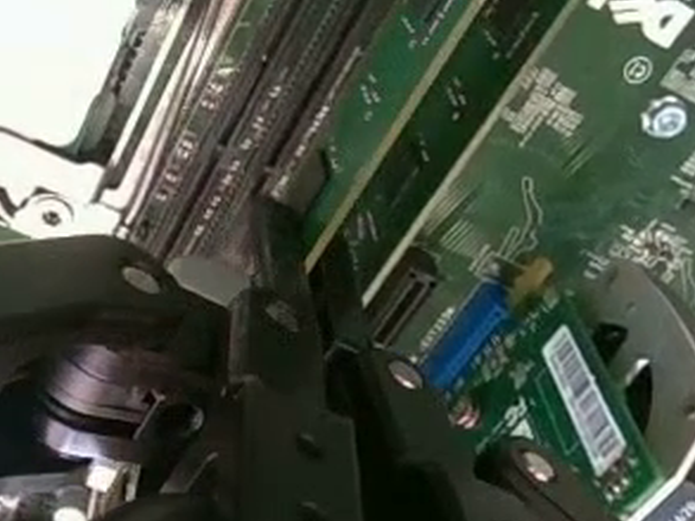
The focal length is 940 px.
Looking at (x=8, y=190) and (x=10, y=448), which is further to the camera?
(x=8, y=190)

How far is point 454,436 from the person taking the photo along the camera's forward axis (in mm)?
123

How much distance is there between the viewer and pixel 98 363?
0.110m

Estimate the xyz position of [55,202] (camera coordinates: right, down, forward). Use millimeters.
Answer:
(-58, -12, 183)

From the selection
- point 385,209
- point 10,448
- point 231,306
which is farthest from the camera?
point 385,209

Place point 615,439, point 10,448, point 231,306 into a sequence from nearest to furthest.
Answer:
point 10,448 < point 231,306 < point 615,439

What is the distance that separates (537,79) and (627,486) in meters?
0.078

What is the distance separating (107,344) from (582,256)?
0.121m

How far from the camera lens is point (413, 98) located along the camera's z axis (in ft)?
0.499

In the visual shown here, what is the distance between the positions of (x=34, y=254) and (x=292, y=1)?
0.267ft

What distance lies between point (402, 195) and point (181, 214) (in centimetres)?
4.8

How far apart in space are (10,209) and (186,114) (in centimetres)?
4.1

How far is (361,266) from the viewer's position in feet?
0.569

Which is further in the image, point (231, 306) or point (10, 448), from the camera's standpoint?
point (231, 306)

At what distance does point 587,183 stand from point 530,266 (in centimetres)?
2.1

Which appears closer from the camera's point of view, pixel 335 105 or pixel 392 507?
pixel 392 507

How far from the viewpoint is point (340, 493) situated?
0.296ft

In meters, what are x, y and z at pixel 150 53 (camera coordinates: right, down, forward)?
(-0.036, -0.038, 0.170)

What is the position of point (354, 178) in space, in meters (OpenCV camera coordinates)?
(0.001, -0.013, 0.155)

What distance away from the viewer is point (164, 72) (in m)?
0.173

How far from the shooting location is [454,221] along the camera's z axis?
198mm

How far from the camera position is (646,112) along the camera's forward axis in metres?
0.189

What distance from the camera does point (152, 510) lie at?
8.4 cm
